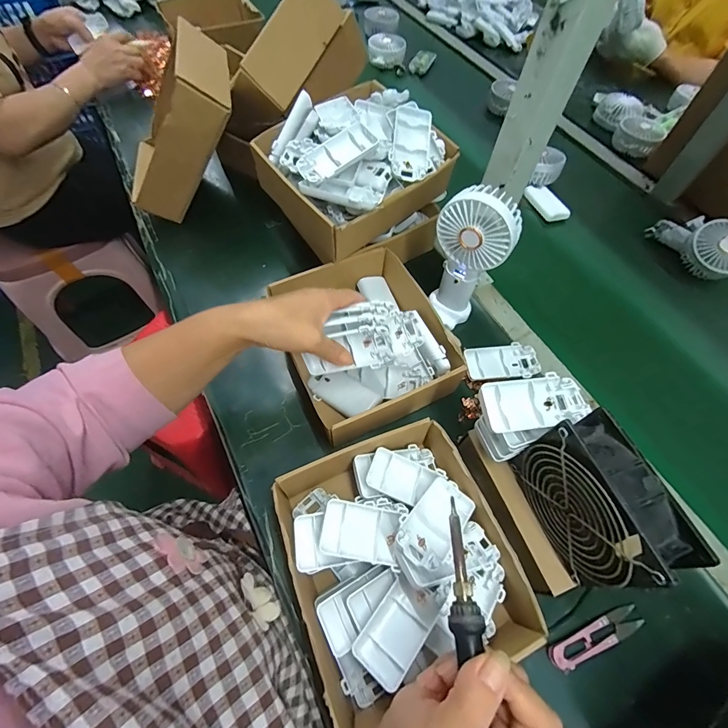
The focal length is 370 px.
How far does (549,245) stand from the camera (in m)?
0.668

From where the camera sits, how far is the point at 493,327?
53.1 centimetres

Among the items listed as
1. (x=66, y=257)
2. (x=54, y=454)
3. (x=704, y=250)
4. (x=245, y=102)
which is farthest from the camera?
(x=66, y=257)

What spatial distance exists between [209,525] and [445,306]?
16.40 inches

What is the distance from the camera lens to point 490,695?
20.4 cm

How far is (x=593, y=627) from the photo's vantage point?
0.360 metres

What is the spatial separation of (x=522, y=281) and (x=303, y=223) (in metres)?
0.437

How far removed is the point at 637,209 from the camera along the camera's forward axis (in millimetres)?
678

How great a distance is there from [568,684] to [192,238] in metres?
0.746

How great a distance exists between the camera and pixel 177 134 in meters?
0.484

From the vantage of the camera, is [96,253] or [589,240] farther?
[96,253]

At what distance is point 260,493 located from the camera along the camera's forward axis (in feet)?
1.340

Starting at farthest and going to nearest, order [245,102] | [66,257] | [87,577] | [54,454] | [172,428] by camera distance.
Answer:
[66,257] > [172,428] > [245,102] > [54,454] > [87,577]

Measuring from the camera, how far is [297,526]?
329 mm

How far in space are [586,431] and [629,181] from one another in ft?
2.234

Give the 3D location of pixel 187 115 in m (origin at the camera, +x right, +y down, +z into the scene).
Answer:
(-0.223, -0.314, 0.466)

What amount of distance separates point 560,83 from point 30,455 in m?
0.527

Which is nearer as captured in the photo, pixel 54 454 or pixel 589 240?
pixel 54 454

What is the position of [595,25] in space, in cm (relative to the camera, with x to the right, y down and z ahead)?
(19.0, -27.8, 30.3)

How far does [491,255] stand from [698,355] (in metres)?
0.459

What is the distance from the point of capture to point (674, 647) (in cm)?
35.6

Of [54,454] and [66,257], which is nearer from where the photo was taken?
[54,454]

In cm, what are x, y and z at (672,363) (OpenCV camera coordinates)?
(52.2, -0.1, 62.3)
